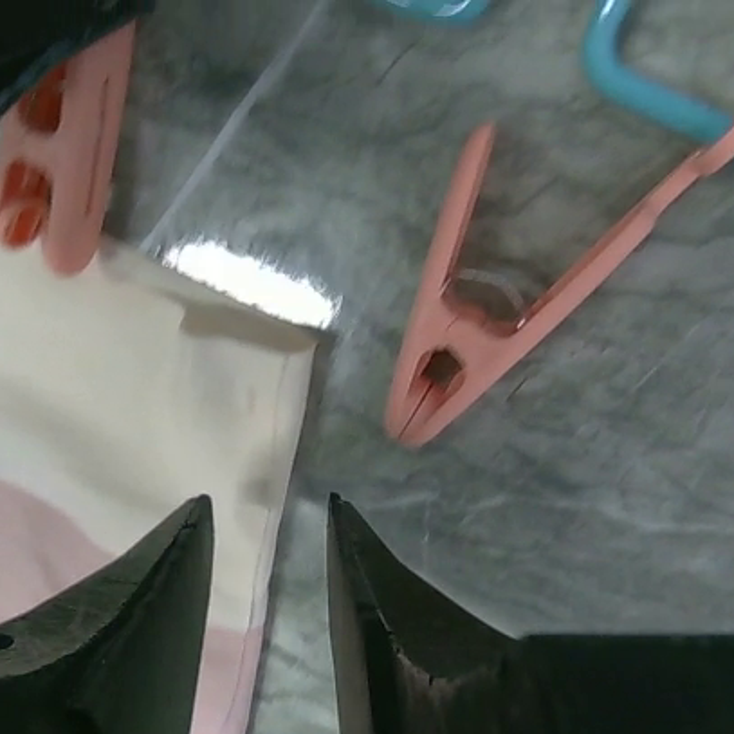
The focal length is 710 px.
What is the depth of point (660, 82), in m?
0.115
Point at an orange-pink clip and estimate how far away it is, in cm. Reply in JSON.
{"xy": [64, 130], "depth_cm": 13.8}
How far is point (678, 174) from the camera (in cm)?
11.5
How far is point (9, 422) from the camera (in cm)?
18.7
